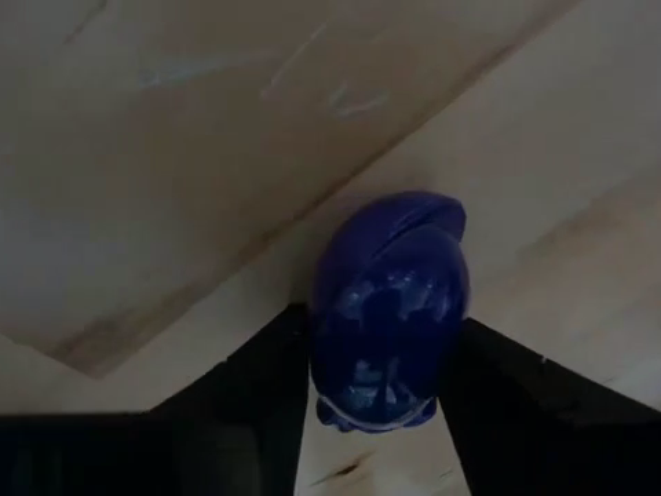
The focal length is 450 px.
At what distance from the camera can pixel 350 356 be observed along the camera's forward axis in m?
0.083

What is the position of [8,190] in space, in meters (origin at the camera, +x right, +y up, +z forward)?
(-0.061, 0.011, 0.084)

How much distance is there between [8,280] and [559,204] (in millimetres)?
127

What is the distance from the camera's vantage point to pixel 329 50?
8.0cm

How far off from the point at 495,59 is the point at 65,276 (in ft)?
0.326

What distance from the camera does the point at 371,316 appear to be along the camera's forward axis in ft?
0.264

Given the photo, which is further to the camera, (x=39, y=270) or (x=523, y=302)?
(x=523, y=302)

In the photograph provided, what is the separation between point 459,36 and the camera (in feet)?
0.270

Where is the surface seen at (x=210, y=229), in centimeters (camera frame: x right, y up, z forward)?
(-2.6, 0.4, 9.6)

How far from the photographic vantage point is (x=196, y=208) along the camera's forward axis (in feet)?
0.305

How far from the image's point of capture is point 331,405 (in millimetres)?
89

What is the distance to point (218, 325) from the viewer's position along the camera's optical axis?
0.113 meters

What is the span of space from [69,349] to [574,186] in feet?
0.423

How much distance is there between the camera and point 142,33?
73 millimetres

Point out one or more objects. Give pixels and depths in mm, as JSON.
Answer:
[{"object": "purple eggplant", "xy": [390, 310], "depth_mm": 80}]

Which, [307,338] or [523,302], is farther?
[523,302]

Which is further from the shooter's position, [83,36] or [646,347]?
[646,347]

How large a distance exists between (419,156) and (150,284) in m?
0.067
